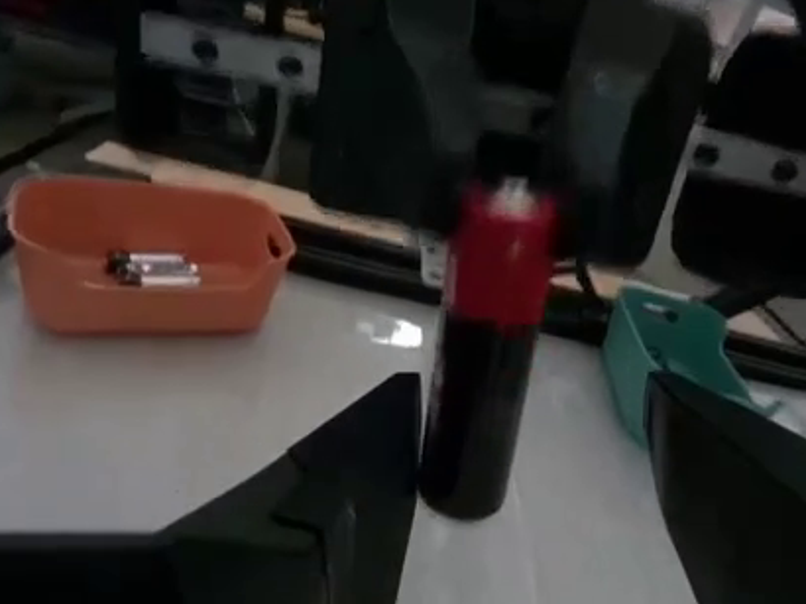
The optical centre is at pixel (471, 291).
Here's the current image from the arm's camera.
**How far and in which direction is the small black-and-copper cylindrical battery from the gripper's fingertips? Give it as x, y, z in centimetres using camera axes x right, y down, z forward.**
(-0.6, -2.1, -2.1)

